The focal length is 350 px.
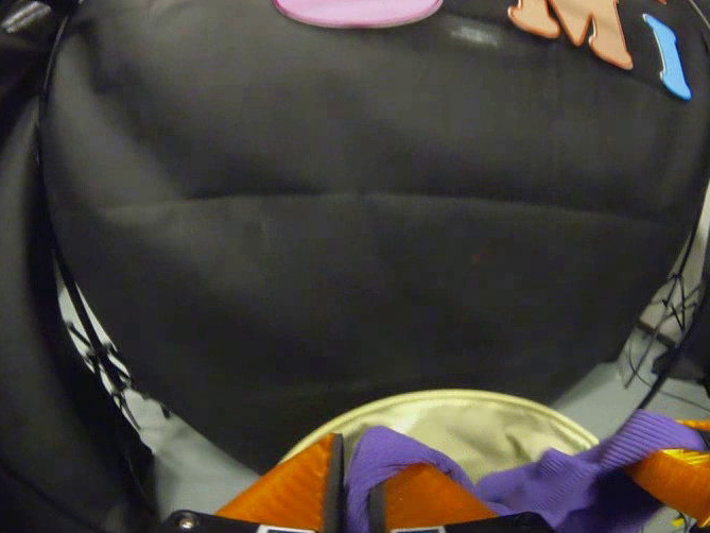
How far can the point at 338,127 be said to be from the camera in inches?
15.40

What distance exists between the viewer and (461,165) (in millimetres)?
425

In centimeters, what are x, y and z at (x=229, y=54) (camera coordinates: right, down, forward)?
(-16.0, -31.1, 33.3)

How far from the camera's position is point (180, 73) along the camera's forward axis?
1.066ft

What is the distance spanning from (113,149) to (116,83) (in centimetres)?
11.3

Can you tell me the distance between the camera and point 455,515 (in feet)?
0.236

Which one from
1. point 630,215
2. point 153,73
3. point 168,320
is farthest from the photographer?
point 630,215

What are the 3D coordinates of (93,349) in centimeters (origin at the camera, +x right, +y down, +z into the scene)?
(-44.2, 15.0, 43.0)

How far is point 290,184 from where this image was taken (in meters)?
0.398

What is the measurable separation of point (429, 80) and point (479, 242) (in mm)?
269

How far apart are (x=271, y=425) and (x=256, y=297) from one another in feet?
0.955

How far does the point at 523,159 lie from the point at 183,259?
1.611 ft

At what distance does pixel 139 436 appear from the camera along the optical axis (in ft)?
1.815

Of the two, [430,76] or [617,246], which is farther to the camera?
[617,246]

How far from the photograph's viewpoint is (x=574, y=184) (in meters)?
0.442

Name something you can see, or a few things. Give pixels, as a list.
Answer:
- round cream laundry hamper (472,424)
- purple knit garment (552,487)

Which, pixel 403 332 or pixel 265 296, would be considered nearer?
pixel 265 296

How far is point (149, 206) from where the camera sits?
36.3 centimetres
